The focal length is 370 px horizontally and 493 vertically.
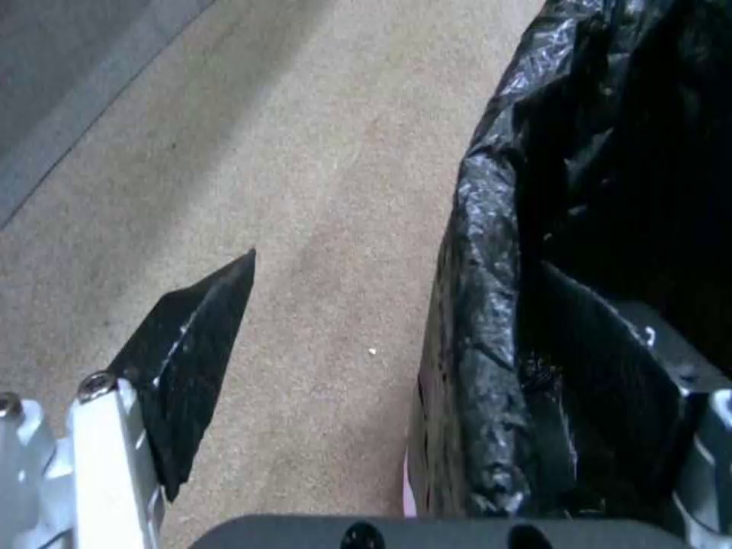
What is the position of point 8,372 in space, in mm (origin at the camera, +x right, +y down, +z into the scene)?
(-324, 67, 331)

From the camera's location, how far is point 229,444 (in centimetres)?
32.5

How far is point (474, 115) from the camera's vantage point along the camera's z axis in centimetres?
45.8

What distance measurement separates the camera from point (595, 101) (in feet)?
0.547

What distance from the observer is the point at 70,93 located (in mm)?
392

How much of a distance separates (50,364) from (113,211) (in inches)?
4.94

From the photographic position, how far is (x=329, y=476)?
32.1 centimetres

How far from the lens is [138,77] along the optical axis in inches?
17.63

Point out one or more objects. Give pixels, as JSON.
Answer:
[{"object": "trash bin", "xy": [489, 320]}]

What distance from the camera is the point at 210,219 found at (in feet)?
1.285

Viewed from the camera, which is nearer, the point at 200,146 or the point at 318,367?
the point at 318,367

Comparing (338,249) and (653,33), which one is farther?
(338,249)

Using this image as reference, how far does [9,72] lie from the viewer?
1.112 feet

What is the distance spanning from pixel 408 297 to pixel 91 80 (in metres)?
0.390

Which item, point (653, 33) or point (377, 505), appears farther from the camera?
point (377, 505)

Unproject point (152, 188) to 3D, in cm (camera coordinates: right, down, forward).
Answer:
(-23.4, -6.9, 40.1)

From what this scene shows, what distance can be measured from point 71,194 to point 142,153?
7.7 cm

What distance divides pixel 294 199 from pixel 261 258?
0.202 feet
